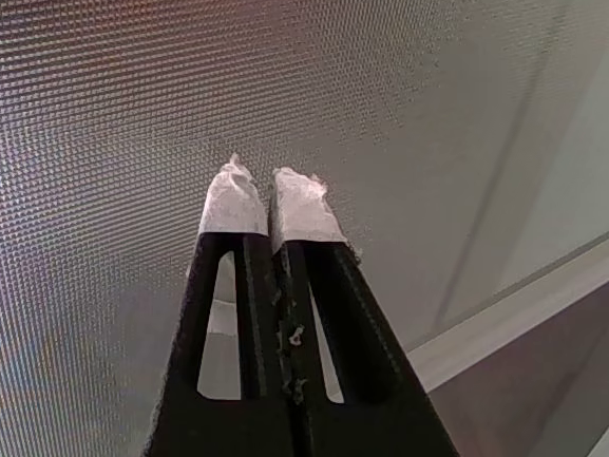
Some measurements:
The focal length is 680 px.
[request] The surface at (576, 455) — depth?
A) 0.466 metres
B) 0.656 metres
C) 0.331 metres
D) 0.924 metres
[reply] B)
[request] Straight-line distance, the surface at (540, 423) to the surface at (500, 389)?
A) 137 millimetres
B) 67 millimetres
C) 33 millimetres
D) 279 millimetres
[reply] B)
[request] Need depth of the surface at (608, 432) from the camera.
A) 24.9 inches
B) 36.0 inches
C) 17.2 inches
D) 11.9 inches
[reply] A)
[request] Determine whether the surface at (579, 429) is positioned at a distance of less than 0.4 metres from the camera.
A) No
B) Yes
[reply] A)
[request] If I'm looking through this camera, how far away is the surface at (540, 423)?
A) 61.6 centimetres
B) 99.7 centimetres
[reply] A)
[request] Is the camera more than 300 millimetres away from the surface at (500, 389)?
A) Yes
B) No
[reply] A)
